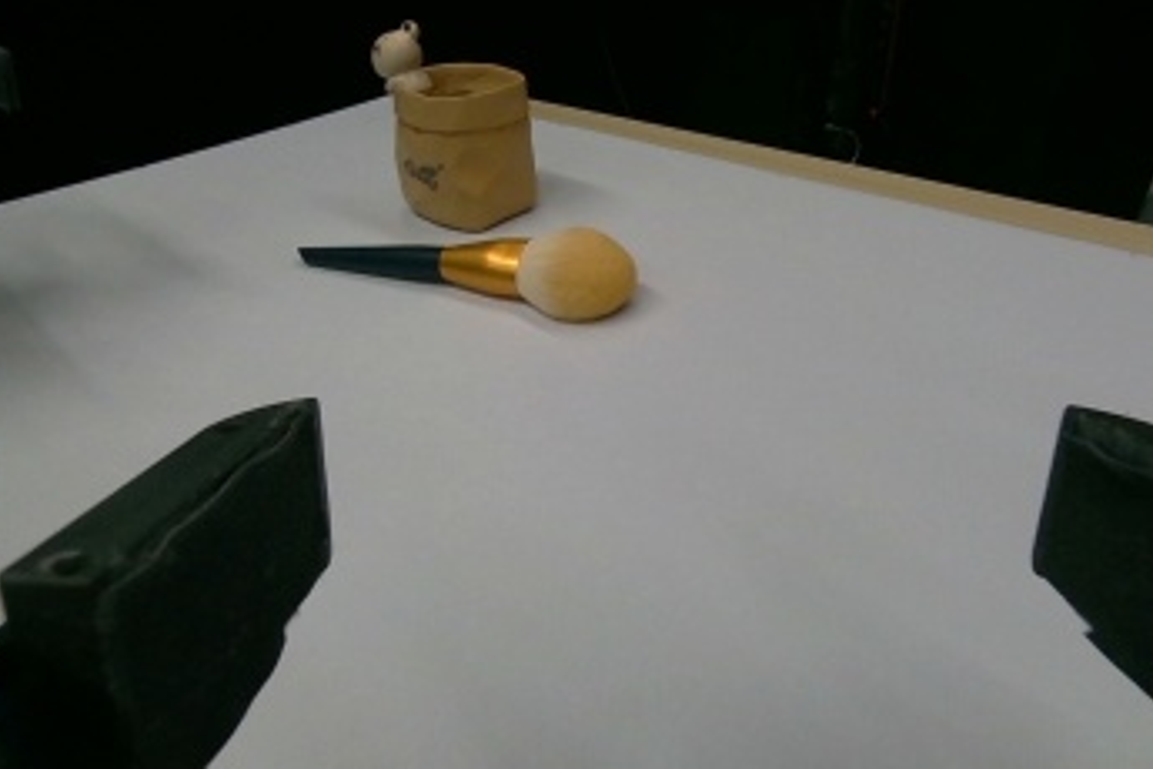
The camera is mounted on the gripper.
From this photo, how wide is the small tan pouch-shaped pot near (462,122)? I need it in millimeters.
76 millimeters
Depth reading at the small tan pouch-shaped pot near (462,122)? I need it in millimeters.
386 millimeters
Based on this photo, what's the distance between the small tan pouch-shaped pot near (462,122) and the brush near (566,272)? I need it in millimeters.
126 millimeters
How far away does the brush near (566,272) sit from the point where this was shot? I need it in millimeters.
320 millimeters
